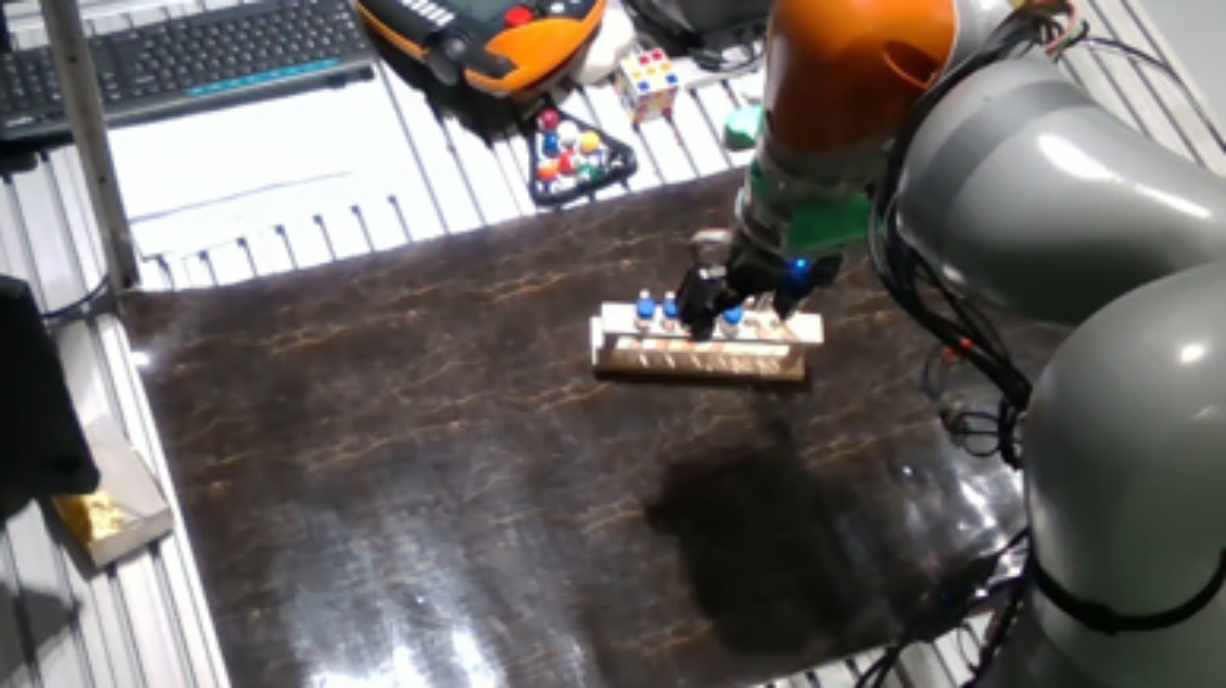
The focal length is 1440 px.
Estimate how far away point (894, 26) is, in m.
0.946
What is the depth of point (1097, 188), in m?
0.812
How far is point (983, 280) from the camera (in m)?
0.859
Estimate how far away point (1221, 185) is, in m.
0.801
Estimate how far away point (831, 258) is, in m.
1.264
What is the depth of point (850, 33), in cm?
94.7
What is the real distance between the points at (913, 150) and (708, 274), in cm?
35.6
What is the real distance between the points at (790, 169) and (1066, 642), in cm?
42.0
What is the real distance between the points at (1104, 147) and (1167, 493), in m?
0.225
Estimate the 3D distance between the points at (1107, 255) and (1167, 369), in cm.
13.8
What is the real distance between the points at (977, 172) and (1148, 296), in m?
0.146
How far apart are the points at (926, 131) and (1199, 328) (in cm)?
23.8
